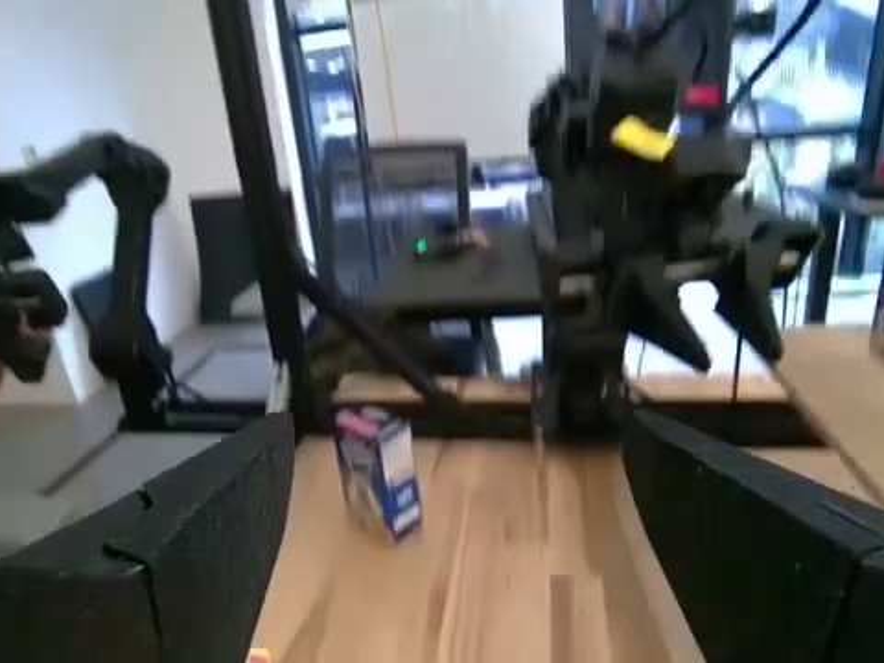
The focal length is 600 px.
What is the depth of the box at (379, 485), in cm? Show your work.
Real size ≈ 13.2 cm
Endpoints: (368, 406), (388, 539)
Size in the image = sqrt((388 - 368)^2 + (539 - 406)^2) = 134 px
Depth = focal length * real size / size in the image = 600 * 13.2 / 134 = 59.1 cm
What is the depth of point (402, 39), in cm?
317.1
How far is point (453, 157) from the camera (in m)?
1.722
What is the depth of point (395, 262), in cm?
134.1
